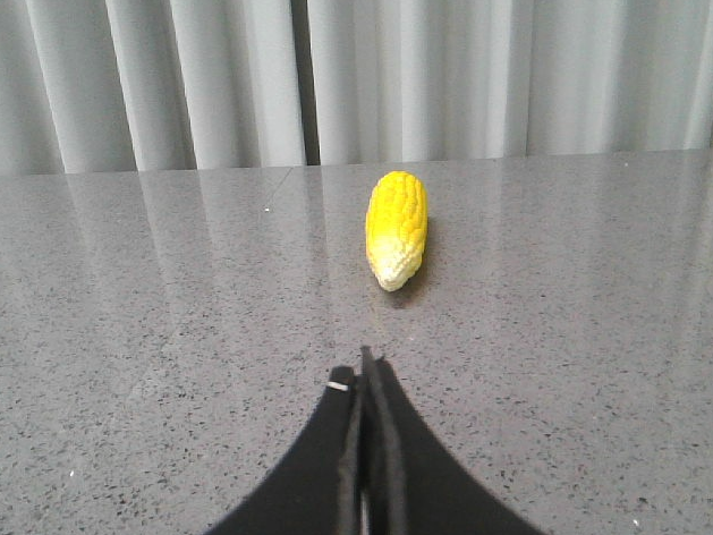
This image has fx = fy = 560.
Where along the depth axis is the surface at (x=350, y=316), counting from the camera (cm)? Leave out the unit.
35.8
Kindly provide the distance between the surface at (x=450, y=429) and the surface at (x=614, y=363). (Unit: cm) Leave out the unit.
10.4
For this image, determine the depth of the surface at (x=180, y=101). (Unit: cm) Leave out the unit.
77.5
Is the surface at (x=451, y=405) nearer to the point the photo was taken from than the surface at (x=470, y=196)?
yes
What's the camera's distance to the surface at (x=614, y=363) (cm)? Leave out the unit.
29.7
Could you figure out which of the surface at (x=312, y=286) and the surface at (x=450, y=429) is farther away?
surface at (x=312, y=286)
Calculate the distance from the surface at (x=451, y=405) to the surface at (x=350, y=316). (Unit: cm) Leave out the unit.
10.6
